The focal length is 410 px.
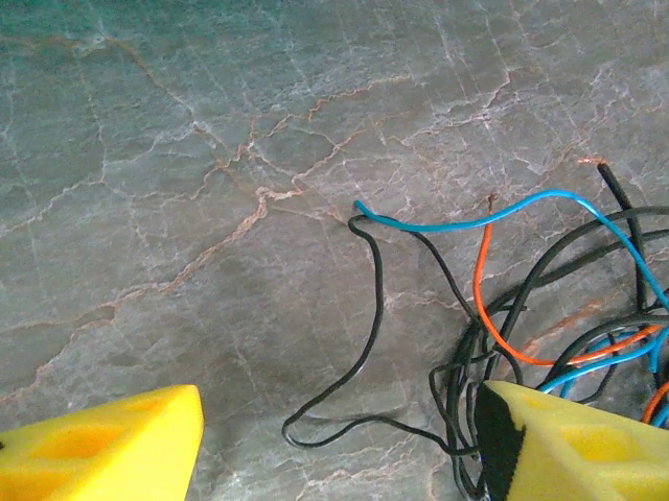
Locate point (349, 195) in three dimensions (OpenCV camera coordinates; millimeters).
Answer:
(7, -18, 136)

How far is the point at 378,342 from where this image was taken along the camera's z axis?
0.135 meters

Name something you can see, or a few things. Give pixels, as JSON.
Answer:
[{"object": "cables", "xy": [528, 360]}]

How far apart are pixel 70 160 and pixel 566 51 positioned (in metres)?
0.184

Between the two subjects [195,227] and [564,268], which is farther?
[564,268]

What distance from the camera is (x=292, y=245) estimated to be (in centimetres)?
13.0

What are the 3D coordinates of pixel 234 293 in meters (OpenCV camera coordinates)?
(-0.029, 0.013, 0.125)

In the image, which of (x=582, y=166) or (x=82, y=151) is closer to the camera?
(x=82, y=151)

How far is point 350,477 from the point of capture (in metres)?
0.129

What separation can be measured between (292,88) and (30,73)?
0.075m

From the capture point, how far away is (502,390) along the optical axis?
0.083 m

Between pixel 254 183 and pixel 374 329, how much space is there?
0.199ft

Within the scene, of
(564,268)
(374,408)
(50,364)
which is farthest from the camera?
(564,268)

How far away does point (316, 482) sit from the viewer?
12.6 cm

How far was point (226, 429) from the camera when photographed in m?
0.121

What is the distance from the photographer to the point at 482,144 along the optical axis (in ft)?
0.493

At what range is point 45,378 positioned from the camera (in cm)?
11.1

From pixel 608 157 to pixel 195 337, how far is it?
0.561 ft
